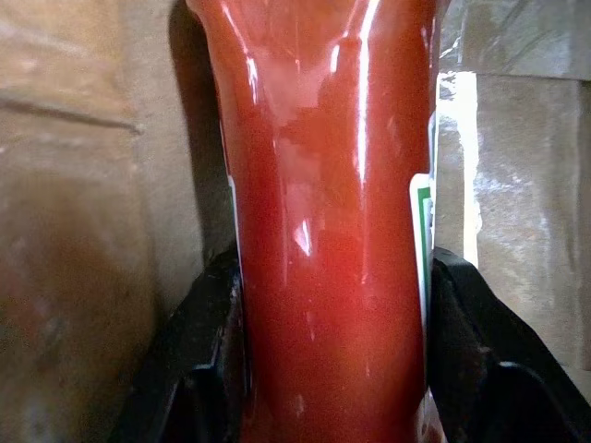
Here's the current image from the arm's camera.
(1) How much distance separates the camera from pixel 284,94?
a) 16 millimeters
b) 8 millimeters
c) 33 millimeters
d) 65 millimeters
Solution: d
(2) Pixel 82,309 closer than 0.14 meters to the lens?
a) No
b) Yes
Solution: b
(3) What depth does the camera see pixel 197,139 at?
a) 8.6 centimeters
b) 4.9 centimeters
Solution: a
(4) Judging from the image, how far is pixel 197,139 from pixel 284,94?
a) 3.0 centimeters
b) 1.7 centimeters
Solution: a
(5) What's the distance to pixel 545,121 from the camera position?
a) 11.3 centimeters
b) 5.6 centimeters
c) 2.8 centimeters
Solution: a
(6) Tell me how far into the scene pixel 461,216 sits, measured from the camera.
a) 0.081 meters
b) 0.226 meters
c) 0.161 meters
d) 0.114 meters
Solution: d
